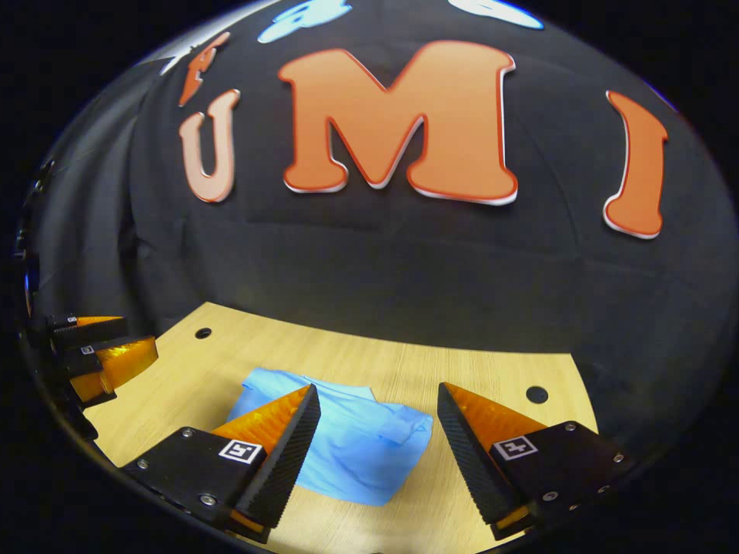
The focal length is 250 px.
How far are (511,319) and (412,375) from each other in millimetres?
221

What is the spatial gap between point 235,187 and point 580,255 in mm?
623

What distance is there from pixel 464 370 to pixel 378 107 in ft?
1.735

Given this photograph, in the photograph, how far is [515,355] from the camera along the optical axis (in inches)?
17.28

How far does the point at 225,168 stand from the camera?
15.49 inches

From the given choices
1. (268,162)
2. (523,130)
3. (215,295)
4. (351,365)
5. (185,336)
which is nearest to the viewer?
(523,130)

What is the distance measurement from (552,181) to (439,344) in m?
0.410

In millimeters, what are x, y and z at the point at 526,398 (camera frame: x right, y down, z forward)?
(286, 251, 329)

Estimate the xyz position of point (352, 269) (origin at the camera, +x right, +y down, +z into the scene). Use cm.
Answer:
(-3.0, -1.5, 43.1)

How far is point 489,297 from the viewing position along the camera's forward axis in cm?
37.9

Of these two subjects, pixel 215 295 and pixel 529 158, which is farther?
pixel 215 295

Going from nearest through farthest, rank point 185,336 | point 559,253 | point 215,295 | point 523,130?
point 523,130 → point 559,253 → point 185,336 → point 215,295

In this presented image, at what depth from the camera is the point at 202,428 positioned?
0.900 ft

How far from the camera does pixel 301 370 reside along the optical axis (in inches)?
17.54

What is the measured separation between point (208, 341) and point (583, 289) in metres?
0.823

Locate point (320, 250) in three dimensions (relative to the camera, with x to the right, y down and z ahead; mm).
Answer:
(-86, -53, 426)

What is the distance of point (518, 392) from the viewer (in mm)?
349

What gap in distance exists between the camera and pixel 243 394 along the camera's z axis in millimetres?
369

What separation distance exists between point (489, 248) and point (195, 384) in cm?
62.0

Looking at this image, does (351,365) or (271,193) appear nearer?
(271,193)

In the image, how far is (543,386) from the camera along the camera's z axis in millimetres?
345

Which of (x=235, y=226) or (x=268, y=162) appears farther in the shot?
(x=235, y=226)

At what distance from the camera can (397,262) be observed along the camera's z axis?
39.3 cm
